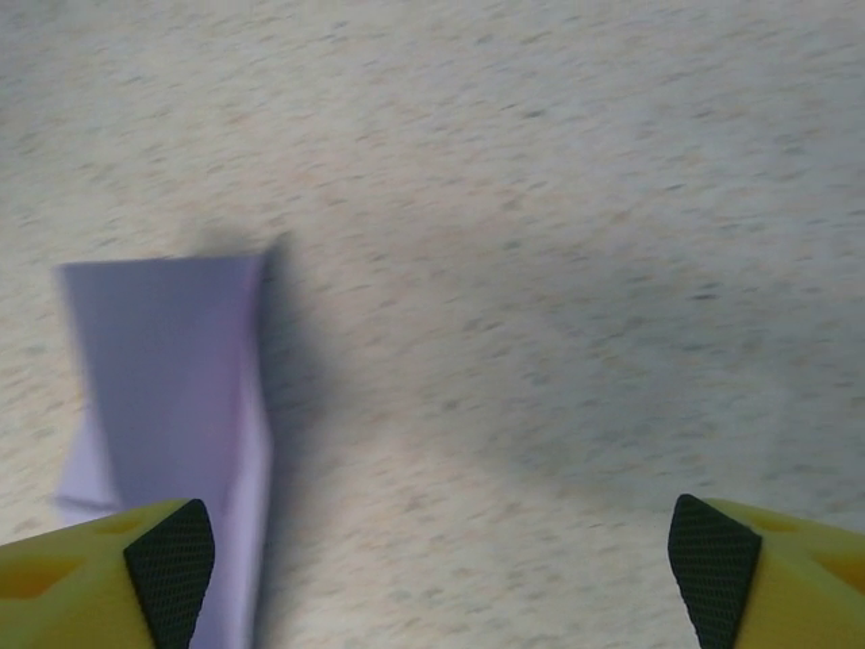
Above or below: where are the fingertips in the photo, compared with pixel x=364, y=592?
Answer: The fingertips appear above pixel x=364, y=592 in the photo.
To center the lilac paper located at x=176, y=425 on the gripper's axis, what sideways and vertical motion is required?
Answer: The gripper should go 4.2 inches to the left and 2.2 inches down.
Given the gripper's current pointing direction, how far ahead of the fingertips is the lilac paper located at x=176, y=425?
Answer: 4.2 inches forward.
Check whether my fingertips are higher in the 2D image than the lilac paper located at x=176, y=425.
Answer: No.
